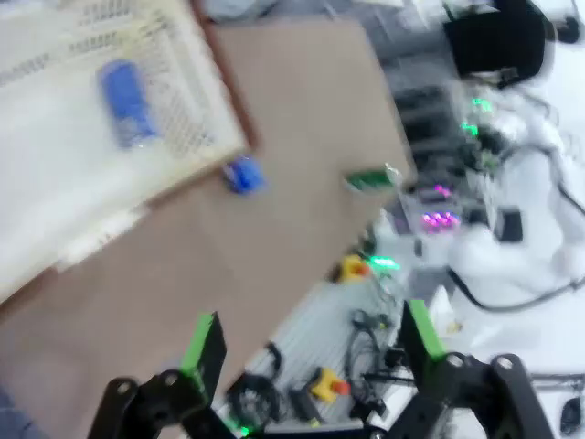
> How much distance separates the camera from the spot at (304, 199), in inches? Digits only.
27.7
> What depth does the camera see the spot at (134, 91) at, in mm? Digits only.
396
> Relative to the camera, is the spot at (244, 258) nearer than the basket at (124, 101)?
no
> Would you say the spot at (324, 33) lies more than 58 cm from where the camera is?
yes
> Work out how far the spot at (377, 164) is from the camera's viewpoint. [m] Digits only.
0.931
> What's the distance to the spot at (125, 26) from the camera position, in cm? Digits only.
35.7
